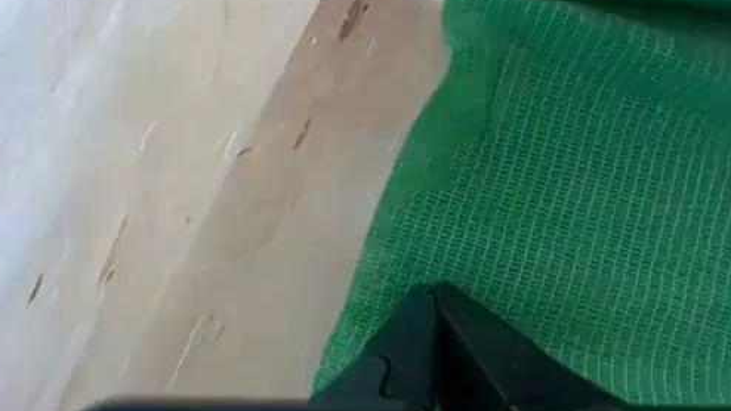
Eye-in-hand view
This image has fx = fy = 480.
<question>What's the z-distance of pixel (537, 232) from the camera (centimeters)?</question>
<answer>about 10.5 cm</answer>
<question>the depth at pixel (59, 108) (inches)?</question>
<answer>about 4.8 in</answer>
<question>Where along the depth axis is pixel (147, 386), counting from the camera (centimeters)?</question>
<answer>about 11.1 cm</answer>
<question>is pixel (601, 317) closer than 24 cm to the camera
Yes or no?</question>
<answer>yes</answer>
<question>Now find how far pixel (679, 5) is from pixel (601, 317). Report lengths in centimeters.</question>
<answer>about 7.4 cm</answer>
